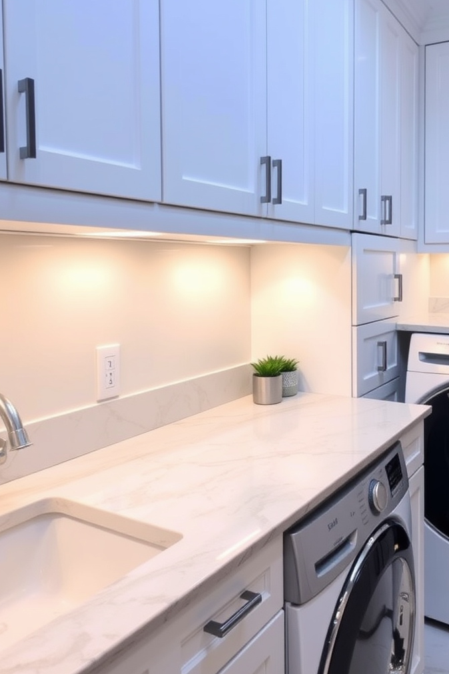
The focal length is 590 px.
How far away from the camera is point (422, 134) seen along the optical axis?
2.58 metres

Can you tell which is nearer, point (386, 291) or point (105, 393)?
point (105, 393)

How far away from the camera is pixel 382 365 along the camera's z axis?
217cm

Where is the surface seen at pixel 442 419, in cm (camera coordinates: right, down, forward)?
(82, 31, 219)

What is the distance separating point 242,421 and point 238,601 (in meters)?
0.75

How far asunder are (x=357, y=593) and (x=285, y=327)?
1.00m

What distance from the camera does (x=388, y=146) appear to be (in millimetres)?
2189

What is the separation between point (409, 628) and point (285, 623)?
76 cm

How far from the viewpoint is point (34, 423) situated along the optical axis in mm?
1284

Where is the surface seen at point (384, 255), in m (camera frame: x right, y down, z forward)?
(0.61, -0.31, 2.22)

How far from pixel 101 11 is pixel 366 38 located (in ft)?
4.24

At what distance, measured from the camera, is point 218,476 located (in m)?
1.24

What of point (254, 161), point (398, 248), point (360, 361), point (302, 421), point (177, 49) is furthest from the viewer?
point (398, 248)

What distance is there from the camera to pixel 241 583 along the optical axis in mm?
952

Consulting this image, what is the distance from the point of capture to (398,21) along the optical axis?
2249 millimetres

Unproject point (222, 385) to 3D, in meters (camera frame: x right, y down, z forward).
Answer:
(0.00, 0.15, 1.89)

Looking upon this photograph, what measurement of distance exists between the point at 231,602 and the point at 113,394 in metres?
0.67

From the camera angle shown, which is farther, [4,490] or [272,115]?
[272,115]

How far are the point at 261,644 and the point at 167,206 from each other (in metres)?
0.79

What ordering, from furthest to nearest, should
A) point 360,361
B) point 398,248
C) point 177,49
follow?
point 398,248, point 360,361, point 177,49

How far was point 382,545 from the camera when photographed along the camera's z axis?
135 cm

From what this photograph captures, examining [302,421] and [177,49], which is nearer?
[177,49]

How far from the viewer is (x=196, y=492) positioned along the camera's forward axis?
3.79 ft
